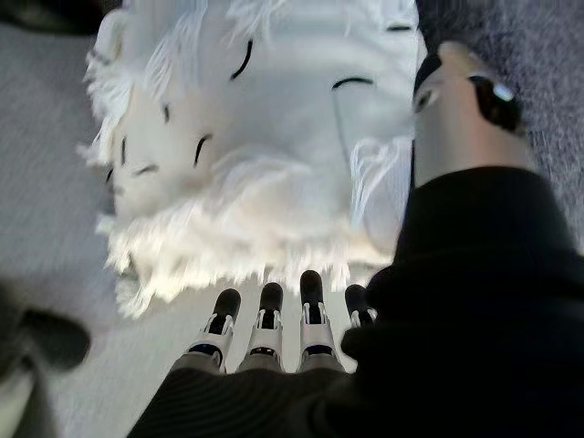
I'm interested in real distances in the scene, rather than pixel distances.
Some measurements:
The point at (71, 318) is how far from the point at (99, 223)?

3.3 in

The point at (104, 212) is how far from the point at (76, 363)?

5.1 in

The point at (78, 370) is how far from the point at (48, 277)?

3.2 in

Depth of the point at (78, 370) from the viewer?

9.2 in

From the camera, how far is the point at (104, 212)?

10.2 in

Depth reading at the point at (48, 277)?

9.2 in

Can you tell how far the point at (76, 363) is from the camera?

9.2 in

